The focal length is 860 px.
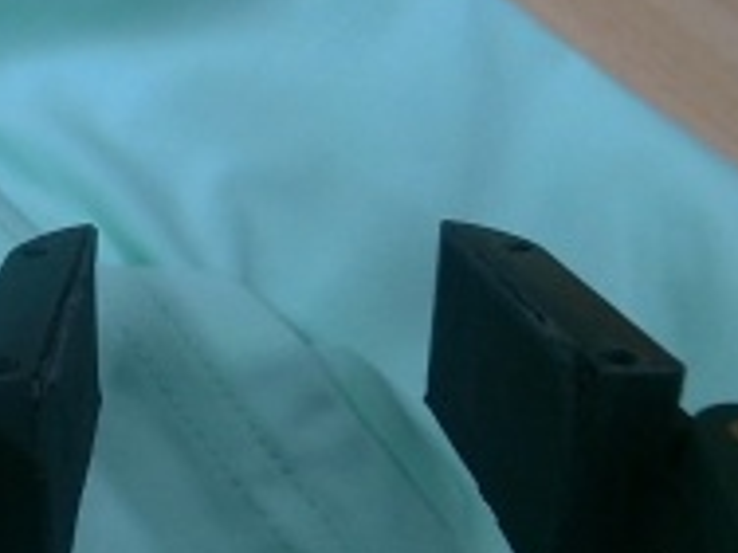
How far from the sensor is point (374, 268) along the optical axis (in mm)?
136

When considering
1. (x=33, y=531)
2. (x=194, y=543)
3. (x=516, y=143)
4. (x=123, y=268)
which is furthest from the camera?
(x=516, y=143)

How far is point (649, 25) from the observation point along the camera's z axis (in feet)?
0.54

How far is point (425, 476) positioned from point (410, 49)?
75 mm

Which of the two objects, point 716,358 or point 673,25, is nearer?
point 716,358

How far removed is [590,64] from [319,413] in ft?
0.28

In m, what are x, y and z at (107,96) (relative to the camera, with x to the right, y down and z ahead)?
(-0.044, -0.030, 0.137)

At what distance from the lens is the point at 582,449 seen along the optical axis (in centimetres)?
7.6

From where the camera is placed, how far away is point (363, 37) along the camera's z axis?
148mm

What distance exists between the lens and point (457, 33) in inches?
6.00

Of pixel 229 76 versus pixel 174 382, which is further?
pixel 229 76

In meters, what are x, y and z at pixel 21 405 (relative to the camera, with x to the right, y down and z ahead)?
(-0.028, 0.010, 0.065)

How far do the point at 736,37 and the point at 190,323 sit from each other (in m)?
0.12

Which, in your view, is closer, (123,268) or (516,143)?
(123,268)

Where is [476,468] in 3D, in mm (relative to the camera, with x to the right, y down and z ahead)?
(10, 20, 93)

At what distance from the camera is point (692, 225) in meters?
0.15

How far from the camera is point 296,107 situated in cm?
14.2

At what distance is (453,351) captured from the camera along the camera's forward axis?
0.10 m

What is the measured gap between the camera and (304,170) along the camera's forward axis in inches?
5.48

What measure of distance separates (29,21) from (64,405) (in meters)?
0.09

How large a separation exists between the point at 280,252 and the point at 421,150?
30 millimetres

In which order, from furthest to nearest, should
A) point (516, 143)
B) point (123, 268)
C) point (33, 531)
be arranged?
1. point (516, 143)
2. point (123, 268)
3. point (33, 531)
